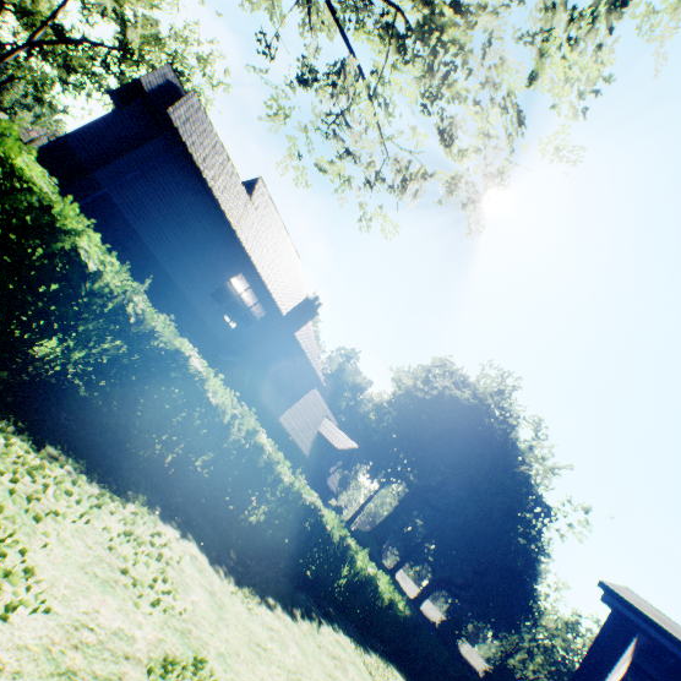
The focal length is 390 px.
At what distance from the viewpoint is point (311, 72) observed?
9.28m

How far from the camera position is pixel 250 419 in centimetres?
1078

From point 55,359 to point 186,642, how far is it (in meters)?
4.83

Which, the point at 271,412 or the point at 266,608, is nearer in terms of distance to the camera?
the point at 266,608

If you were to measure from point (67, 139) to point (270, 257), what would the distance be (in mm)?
9584

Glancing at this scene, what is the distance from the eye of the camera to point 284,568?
13.0 m

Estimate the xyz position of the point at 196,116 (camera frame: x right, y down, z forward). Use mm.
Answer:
(-6074, -9392, 16812)

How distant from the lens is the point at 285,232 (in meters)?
25.0

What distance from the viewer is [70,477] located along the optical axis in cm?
550

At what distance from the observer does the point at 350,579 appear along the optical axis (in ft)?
53.6

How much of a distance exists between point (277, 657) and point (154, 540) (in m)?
3.80

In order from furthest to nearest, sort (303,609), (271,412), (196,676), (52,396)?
(271,412), (303,609), (52,396), (196,676)

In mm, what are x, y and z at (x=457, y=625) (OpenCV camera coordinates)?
(9362, 22855, 30741)

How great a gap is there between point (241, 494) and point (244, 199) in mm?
14429

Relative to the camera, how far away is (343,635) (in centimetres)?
1365

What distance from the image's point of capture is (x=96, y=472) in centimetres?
614

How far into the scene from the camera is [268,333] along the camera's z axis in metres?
20.4

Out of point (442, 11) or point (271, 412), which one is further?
point (271, 412)

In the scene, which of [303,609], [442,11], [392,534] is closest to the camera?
[442,11]

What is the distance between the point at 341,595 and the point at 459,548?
1913 inches

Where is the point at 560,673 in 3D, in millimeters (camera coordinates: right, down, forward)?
(35451, 53749, 61729)

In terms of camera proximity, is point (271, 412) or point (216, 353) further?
point (271, 412)

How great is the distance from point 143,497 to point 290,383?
18.2 meters
